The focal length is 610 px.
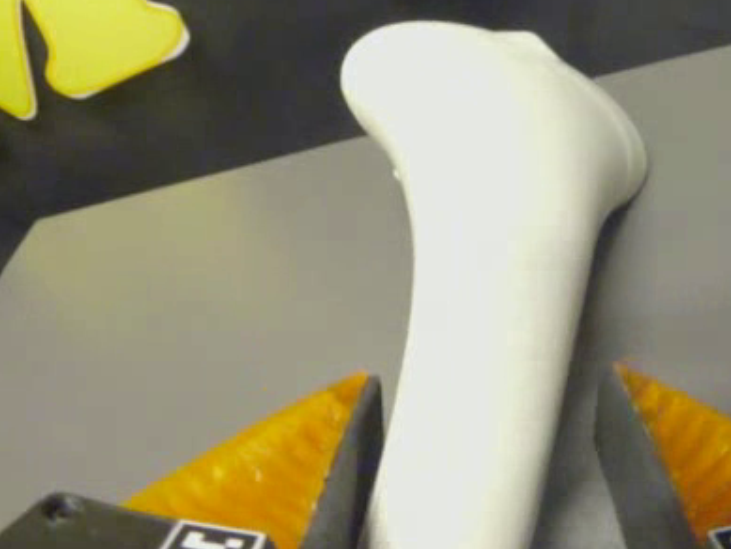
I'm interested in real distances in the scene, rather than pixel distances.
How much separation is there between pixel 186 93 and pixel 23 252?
287 millimetres

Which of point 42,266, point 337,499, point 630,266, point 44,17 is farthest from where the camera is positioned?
point 44,17

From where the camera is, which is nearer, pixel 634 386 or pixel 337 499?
pixel 337 499

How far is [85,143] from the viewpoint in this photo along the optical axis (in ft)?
1.87

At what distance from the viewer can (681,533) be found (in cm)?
8.1

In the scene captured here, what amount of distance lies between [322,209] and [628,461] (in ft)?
0.58

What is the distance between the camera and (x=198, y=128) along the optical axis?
574mm

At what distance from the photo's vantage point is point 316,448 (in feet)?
0.41

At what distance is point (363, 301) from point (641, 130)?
0.437 ft

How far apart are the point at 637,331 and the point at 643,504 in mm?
66

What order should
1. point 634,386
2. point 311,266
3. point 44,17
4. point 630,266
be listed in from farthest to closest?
point 44,17 > point 311,266 > point 630,266 > point 634,386

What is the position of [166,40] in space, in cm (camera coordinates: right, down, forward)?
(-19.4, -23.1, 49.9)

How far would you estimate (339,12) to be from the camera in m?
0.50

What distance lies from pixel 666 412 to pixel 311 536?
0.08 metres

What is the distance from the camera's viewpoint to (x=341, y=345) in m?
0.19

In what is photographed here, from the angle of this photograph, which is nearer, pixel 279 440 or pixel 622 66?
pixel 279 440

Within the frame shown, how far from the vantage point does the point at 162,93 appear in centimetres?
54.0

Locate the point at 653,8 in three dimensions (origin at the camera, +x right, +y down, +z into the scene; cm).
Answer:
(26.1, -27.5, 45.9)

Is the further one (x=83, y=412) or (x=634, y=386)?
(x=83, y=412)

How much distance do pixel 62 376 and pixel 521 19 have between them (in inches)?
20.22

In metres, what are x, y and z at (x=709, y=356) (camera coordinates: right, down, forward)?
(0.086, 0.029, 0.138)

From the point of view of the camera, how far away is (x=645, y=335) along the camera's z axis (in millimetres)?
151

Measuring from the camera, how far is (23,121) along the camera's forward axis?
54.0 cm
